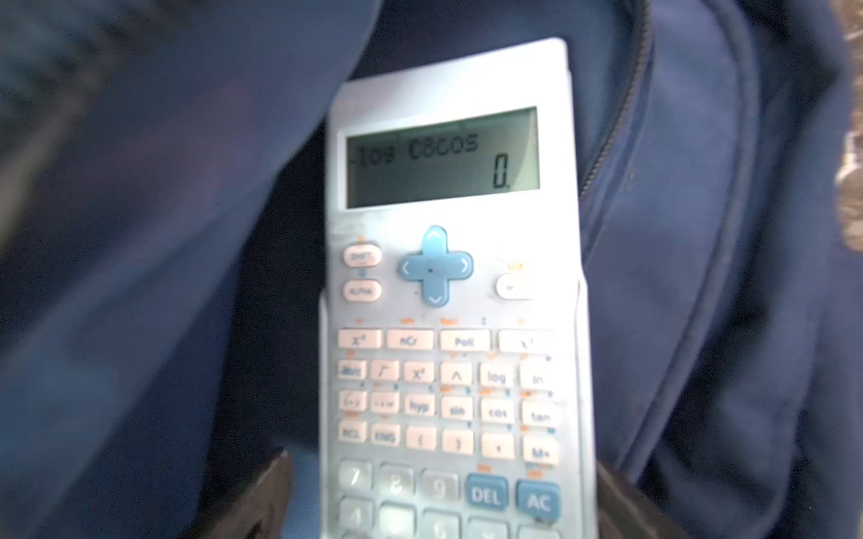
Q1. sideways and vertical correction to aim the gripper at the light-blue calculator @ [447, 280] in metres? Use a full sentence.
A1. Before approaching the light-blue calculator @ [447, 280], the arm must first move 0.006 m right and 0.048 m up.

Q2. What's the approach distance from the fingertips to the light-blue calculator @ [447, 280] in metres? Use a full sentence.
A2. Along where the gripper points, the separation between its tips and the light-blue calculator @ [447, 280] is 0.010 m.

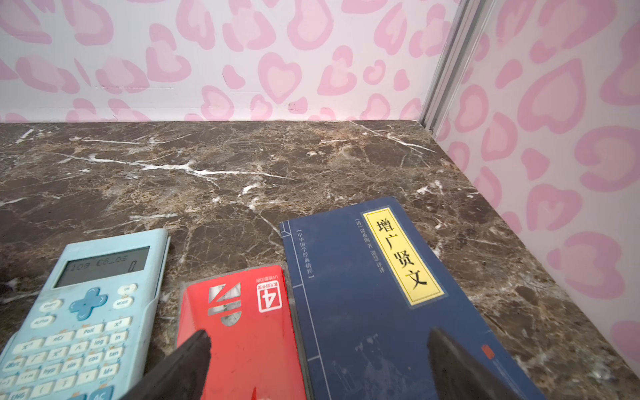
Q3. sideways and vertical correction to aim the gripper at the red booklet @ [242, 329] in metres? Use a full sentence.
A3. Before approaching the red booklet @ [242, 329], the arm must first move 0.052 m left and 0.062 m down.

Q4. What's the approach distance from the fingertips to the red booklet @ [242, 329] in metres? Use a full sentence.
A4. Along where the gripper points, the separation between its tips and the red booklet @ [242, 329] is 0.043 m.

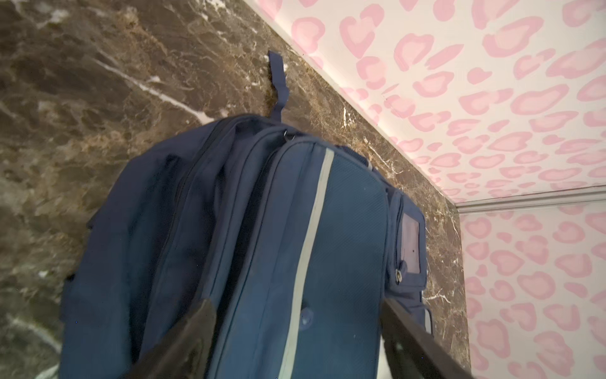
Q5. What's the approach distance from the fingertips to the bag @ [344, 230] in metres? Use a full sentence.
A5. Along where the gripper points, the separation between its tips and the bag @ [344, 230] is 0.106 m.

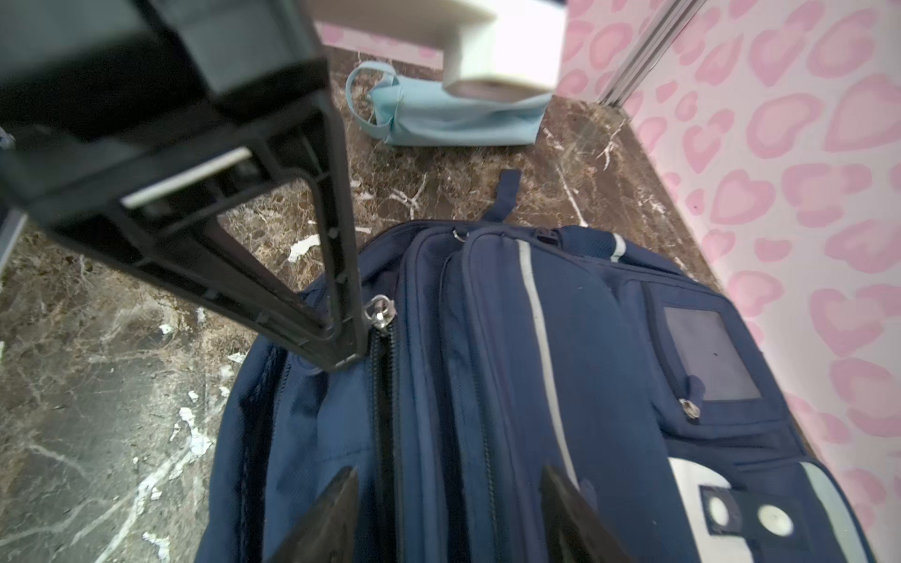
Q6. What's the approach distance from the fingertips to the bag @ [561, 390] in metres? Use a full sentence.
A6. Along where the gripper points, the separation between its tips and the bag @ [561, 390] is 0.062 m.

